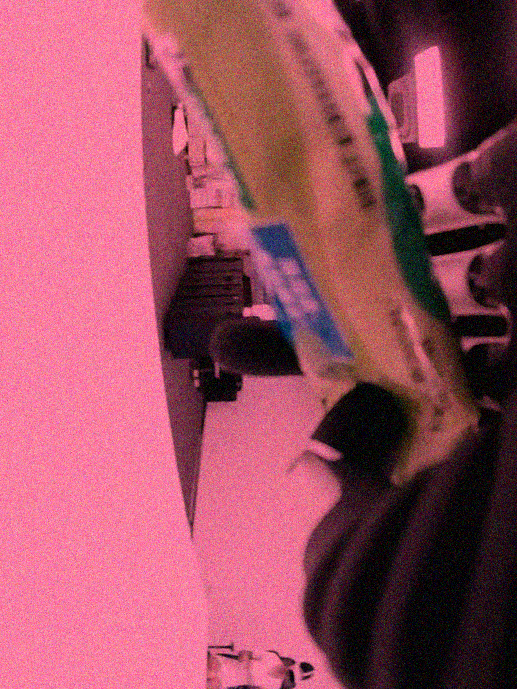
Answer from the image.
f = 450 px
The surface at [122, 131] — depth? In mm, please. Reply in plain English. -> Maybe 421 mm.
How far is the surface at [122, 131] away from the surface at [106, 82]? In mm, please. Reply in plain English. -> 74 mm
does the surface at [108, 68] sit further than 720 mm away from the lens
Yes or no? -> No.
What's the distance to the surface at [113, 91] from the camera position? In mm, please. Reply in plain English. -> Roughly 374 mm from the viewpoint.
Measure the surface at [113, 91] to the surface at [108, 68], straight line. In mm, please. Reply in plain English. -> I'd say 29 mm.
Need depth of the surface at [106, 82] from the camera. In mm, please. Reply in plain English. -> Around 351 mm.
